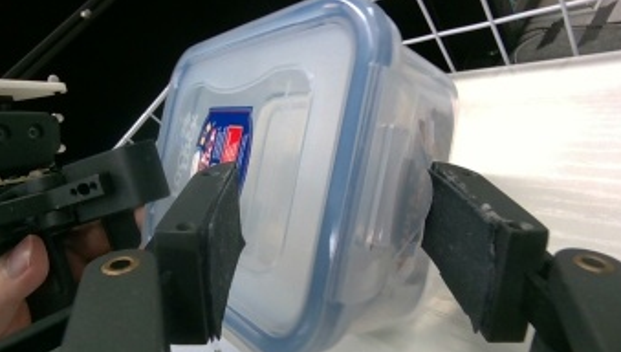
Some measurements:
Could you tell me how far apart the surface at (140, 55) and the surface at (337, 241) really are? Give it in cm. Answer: 111.0cm
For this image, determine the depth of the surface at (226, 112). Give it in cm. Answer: 15.7cm
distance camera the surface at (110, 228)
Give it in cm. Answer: 19.7cm
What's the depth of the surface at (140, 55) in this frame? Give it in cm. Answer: 104.4cm
